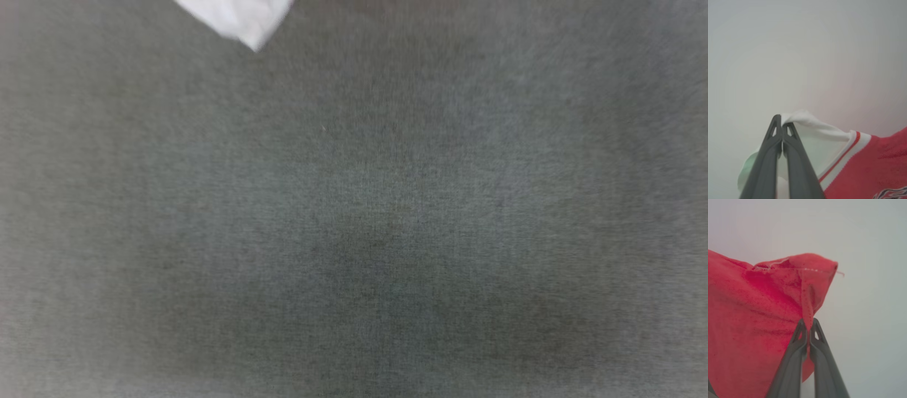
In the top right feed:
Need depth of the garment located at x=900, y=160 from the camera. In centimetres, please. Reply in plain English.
Estimated at 22.5 centimetres.
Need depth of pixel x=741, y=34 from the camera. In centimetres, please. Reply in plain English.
Estimated at 24.3 centimetres.
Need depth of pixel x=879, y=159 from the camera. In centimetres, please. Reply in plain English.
Estimated at 22.4 centimetres.
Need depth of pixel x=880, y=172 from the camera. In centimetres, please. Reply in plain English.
Estimated at 22.3 centimetres.
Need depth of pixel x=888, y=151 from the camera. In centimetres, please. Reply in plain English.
Estimated at 22.3 centimetres.
